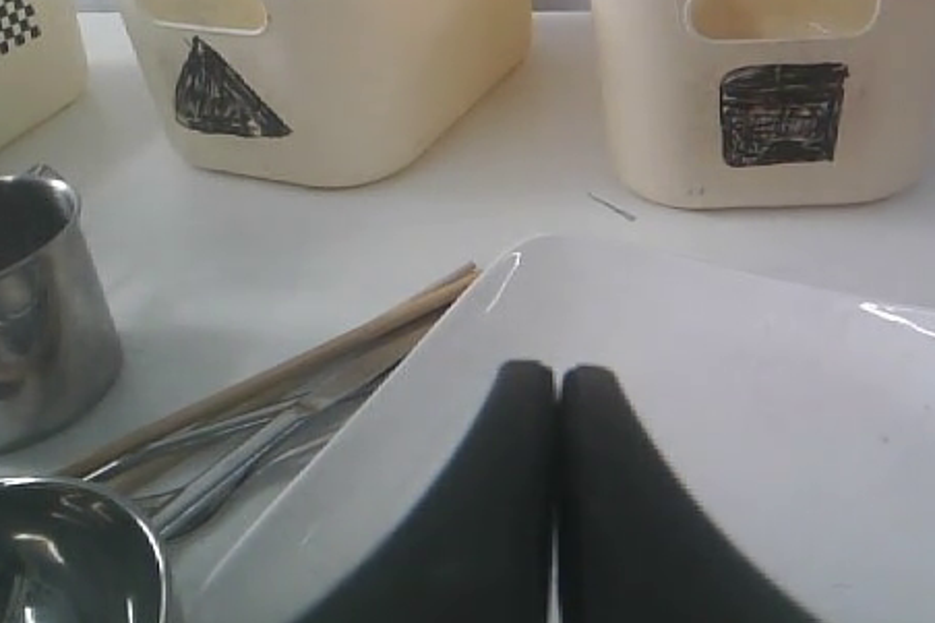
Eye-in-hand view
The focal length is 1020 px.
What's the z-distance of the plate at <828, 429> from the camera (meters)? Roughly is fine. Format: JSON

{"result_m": 0.34}

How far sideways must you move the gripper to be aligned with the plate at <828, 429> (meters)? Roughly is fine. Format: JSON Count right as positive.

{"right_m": 0.09}

